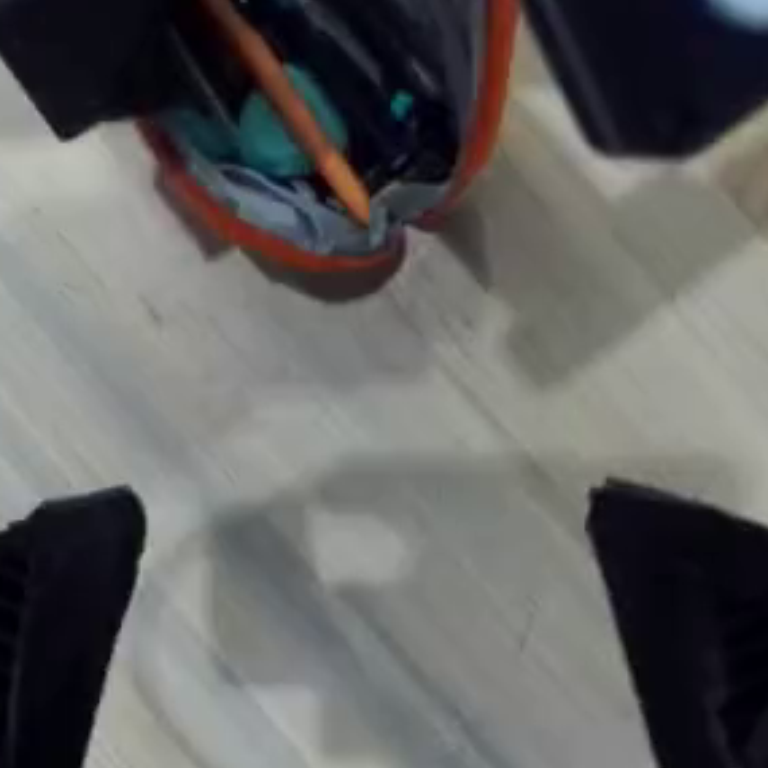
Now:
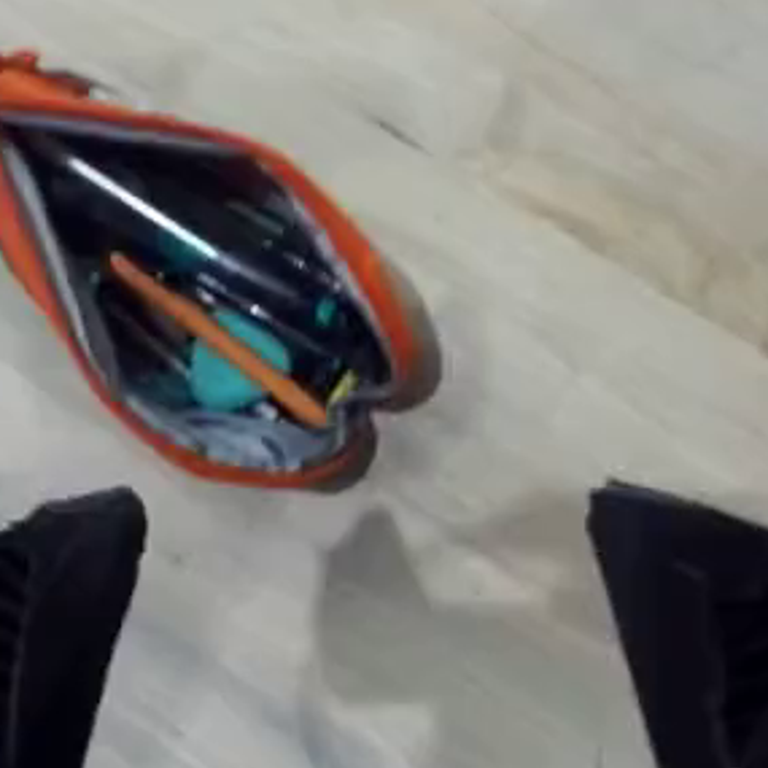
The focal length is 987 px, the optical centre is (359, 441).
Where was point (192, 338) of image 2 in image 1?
[250, 86]
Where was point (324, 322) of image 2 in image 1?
[398, 114]
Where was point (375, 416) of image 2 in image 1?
[409, 229]
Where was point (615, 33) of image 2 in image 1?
out of view
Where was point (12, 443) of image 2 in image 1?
[11, 141]
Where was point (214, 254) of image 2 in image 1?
[305, 2]
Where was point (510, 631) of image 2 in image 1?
[478, 492]
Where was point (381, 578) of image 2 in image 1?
[365, 401]
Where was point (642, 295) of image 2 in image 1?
[714, 198]
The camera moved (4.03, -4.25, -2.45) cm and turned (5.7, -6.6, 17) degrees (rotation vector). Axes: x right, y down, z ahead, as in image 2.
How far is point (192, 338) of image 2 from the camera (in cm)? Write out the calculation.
Match in image 1: (250, 86)
Lens distortion: small
Without the rotation = (250, 86) rotated by (-5.7, 6.6, -17) degrees = (283, 224)
Parallax in y = 224 - 338 = -114 px
Pixels from centre = 224 - 441 = -217 px
Depth = (focal length · move down - pixels from centre · move ahead) / parallax = (987 · (-4.25) - (-217) · (-2.45)) / (-114) = (-4194.75 - 531.65) / (-114) = -4726.4 / (-114) = 41.5 cm
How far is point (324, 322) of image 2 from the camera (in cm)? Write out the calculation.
Match in image 1: (398, 114)
Lens distortion: small
Without the rotation = (398, 114) rotated by (-5.7, 6.6, -17) degrees = (427, 203)
Parallax in y = 203 - 322 = -119 px
Pixels from centre = 203 - 441 = -238 px
Depth = (focal length · move down - pixels from centre · move ahead) / parallax = (987 · (-4.25) - (-238) · (-2.45)) / (-119) = (-4194.75 - 583.1) / (-119) = -4777.85 / (-119) = 40.2 cm
